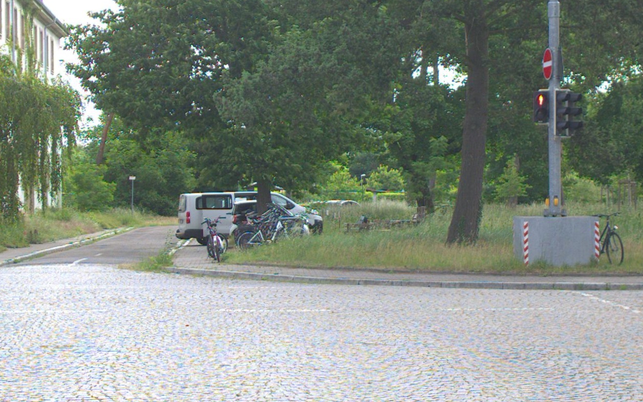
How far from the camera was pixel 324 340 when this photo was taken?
732 inches

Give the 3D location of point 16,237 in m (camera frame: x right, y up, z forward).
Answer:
(-9.85, -1.17, 56.70)

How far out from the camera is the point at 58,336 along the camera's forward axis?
751 inches

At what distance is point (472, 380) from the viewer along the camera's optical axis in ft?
48.4

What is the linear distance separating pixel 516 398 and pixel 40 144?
51313mm

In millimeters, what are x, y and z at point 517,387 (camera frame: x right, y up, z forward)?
(1573, -1491, 14278)

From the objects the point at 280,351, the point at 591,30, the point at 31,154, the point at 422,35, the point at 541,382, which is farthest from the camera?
the point at 31,154

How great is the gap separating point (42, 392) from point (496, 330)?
798cm

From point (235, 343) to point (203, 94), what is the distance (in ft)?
114

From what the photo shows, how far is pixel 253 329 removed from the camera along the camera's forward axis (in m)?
19.9

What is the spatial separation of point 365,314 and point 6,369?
26.9 feet

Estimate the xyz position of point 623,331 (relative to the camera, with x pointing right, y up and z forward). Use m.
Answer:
(3.43, -1.47, 20.18)

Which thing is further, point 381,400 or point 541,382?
point 541,382

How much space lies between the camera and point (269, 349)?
57.4 ft

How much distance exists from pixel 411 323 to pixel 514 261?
42.9 ft

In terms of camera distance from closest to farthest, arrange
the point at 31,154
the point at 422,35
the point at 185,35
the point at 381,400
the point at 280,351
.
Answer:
the point at 381,400, the point at 280,351, the point at 422,35, the point at 185,35, the point at 31,154

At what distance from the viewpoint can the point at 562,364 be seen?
53.2ft

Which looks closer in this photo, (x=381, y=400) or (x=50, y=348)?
(x=381, y=400)

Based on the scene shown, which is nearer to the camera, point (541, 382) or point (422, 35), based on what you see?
point (541, 382)

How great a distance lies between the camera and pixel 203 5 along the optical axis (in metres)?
50.7

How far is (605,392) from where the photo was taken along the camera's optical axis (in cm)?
1397

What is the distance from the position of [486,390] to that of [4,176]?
2020 inches

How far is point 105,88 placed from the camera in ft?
175
